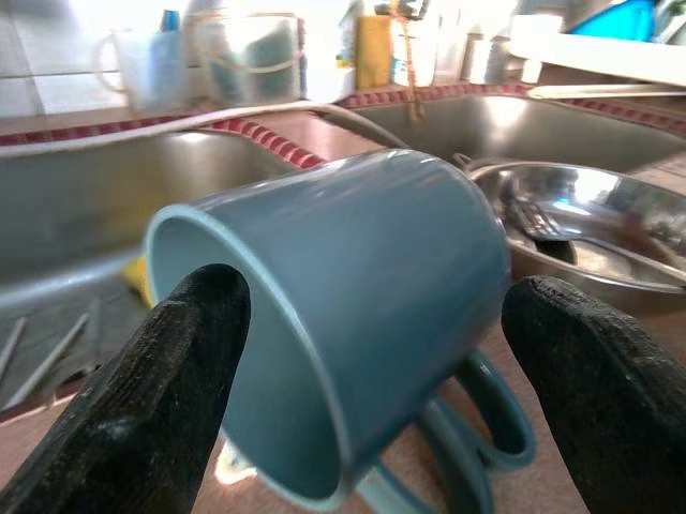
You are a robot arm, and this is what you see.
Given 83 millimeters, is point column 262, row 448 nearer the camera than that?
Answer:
no
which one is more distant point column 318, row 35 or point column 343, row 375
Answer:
point column 318, row 35
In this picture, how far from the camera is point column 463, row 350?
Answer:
approximately 123 millimeters
